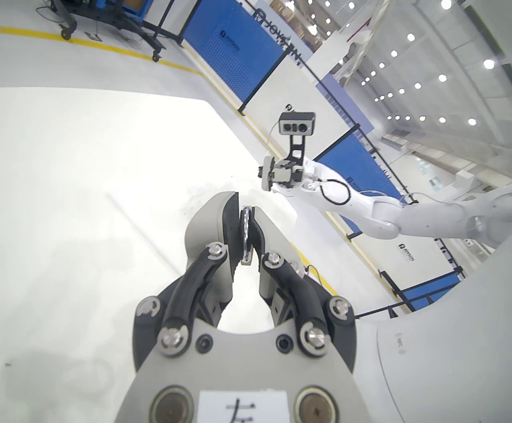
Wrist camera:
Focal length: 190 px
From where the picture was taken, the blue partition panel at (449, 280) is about 2.94 meters away.
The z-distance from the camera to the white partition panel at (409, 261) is 3.17 meters.
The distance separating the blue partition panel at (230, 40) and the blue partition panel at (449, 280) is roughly 5.09 meters.
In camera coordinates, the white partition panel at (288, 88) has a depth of 2.68 meters.
